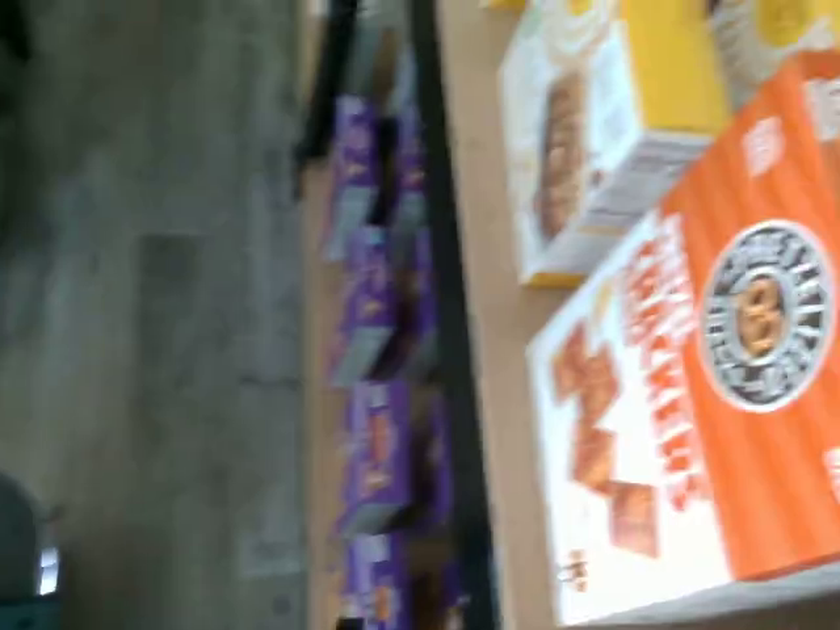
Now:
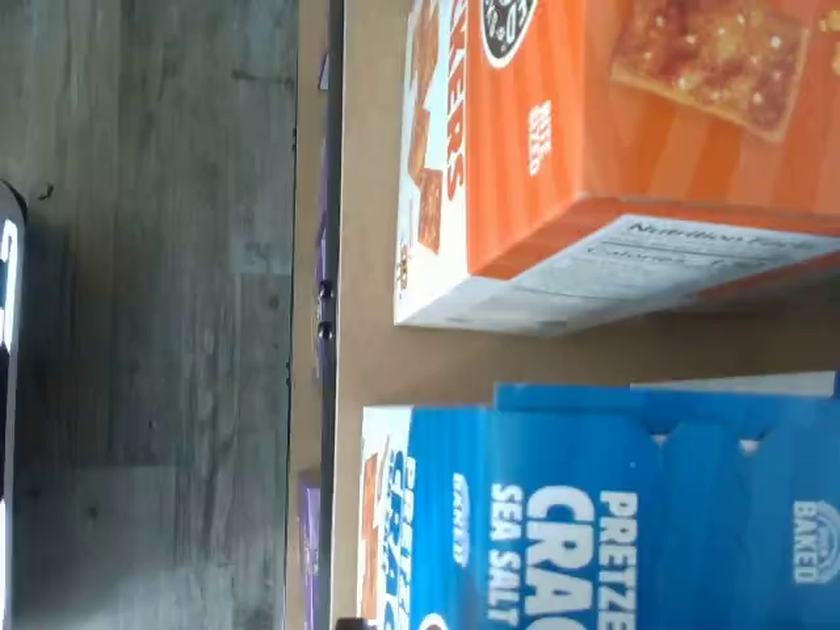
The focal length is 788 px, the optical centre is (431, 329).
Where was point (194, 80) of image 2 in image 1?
[204, 389]
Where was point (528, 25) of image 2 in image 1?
[807, 384]
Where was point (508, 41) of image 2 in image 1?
[770, 393]
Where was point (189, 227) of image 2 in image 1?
[197, 533]
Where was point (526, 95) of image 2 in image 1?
[819, 438]
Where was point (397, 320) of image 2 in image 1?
[564, 622]
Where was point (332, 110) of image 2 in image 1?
[459, 426]
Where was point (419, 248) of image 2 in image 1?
[615, 552]
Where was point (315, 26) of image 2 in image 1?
[320, 335]
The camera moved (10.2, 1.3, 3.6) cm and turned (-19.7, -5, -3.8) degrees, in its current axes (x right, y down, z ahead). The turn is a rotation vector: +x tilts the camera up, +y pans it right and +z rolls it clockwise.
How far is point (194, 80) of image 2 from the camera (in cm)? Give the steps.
In image 1: (204, 389)
Lens distortion: small
With the camera's turn undone = (204, 389) rotated by (19.7, 5, 3.8) degrees = (276, 101)
Shift in x = 276 − 194 = 82 px
Pixels from centre = 276 − 431 = -155 px
Depth = (focal length × move right − pixels from centre × move ahead) / shift = (788 × 10.2 − (-155) × 3.6) / 82 = (8037.6 − (-558)) / 82 = 8595.6 / 82 = 104.8 cm
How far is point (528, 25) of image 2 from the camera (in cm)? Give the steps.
In image 1: (807, 384)
Lens distortion: small
With the camera's turn undone = (807, 384) rotated by (19.7, 5, 3.8) degrees = (914, 133)
Shift in x = 914 − 528 = 386 px
Pixels from centre = 914 − 431 = 483 px
Depth = (focal length × move right − pixels from centre × move ahead) / shift = (788 × 10.2 − 483 × 3.6) / 386 = (8037.6 − 1738.8) / 386 = 6298.8 / 386 = 16.3 cm
